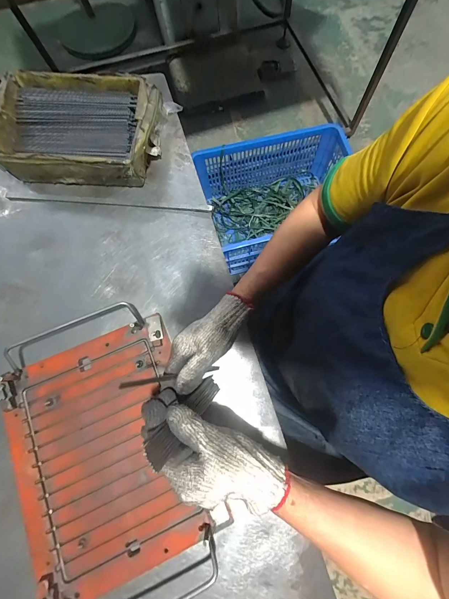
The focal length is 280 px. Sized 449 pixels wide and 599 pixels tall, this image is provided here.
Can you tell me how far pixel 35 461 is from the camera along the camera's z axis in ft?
1.38

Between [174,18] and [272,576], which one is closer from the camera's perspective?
[272,576]

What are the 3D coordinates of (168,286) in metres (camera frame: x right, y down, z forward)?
(-0.091, -0.026, 0.475)

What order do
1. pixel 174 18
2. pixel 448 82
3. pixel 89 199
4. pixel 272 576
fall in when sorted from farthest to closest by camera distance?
pixel 174 18, pixel 89 199, pixel 272 576, pixel 448 82

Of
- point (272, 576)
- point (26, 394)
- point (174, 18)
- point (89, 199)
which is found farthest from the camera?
point (174, 18)

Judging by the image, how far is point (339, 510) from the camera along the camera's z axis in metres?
0.29

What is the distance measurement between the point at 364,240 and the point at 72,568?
20.88 inches

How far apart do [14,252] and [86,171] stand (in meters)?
0.19

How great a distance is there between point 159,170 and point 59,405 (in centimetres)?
42.2

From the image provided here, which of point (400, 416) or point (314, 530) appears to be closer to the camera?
point (400, 416)

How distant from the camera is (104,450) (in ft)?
1.37

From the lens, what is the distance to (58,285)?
488 mm

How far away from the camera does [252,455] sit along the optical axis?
0.951 feet

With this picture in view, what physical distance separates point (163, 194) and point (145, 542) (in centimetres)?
51.9

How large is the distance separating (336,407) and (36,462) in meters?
0.41

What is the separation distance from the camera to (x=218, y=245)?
49.0 centimetres

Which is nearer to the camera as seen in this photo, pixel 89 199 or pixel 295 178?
pixel 89 199

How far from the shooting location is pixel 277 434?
0.42 meters

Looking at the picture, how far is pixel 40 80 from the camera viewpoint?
1.665 feet

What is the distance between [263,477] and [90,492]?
0.26m

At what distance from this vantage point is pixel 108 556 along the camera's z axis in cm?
39.5

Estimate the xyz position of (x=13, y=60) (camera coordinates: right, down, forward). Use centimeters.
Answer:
(-110.4, -126.4, 146.4)

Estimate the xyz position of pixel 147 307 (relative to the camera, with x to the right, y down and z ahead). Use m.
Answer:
(-0.123, 0.010, 0.470)
